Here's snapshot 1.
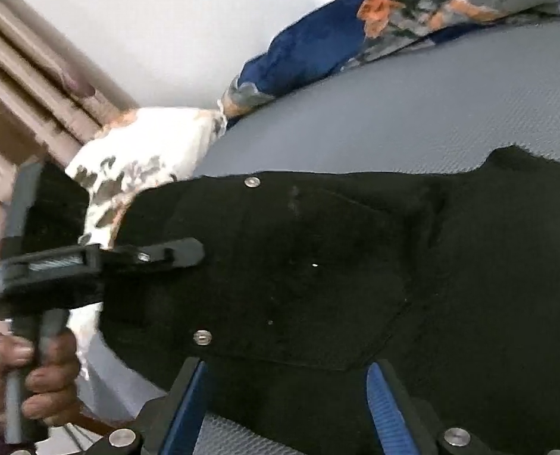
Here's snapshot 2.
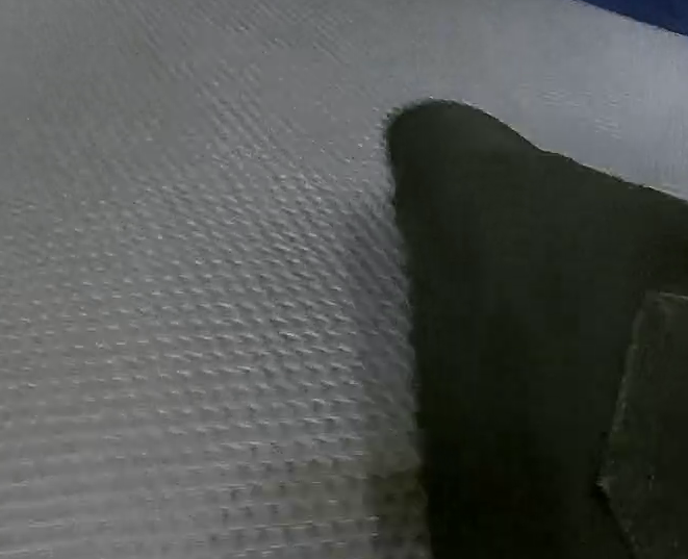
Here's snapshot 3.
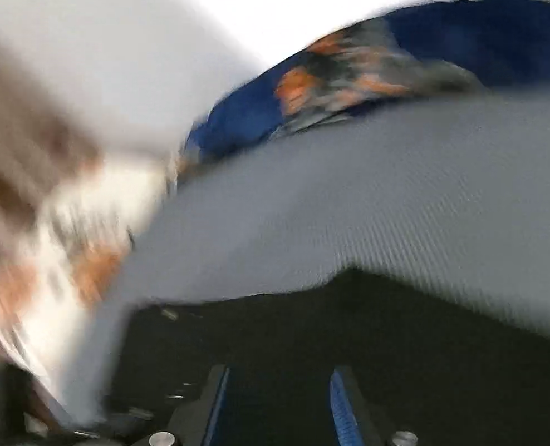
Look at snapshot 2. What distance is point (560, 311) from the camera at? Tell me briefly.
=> 14.0 cm or so.
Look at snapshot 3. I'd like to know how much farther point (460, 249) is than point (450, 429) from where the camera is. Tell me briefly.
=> Roughly 9.0 cm farther from the camera.
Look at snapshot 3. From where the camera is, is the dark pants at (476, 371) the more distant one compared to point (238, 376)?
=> no
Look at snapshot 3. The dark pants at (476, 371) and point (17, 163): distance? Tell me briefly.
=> About 118.8 cm, straight-line.
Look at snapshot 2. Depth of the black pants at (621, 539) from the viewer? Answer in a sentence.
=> The black pants at (621, 539) sit about 11.2 cm away.
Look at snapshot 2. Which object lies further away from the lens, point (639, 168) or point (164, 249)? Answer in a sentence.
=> It would be point (639, 168).
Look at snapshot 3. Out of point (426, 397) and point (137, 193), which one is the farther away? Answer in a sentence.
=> That's point (137, 193).
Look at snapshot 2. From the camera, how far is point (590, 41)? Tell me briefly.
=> About 38.3 cm.
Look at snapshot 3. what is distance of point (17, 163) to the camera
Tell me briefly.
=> Roughly 84.1 cm from the viewpoint.
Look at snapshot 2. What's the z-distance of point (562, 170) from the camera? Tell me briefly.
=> 16.7 cm from the camera.
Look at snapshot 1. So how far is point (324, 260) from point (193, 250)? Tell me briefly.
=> Around 8.6 cm, point to point.
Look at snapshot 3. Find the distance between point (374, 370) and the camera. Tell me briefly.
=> Estimated at 21.2 cm.
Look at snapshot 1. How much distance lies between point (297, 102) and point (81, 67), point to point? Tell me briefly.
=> Just about 74.9 cm.
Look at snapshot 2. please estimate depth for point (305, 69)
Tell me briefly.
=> About 27.6 cm.
